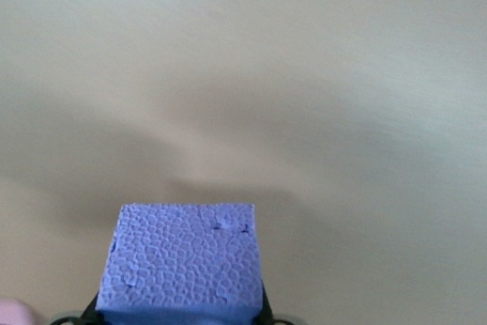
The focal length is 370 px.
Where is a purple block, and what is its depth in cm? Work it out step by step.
Location: (180, 296)
Edge pixels: (98, 296), (261, 296)
Size in the image = 261 - 98 = 163 px
Physical size ≈ 5.5 cm
Distance = focal length · physical size / size in the image = 370 · 5.5 / 163 = 12.5 cm
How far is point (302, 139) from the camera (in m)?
0.228
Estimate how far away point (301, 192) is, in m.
0.241
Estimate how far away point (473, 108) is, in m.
0.220
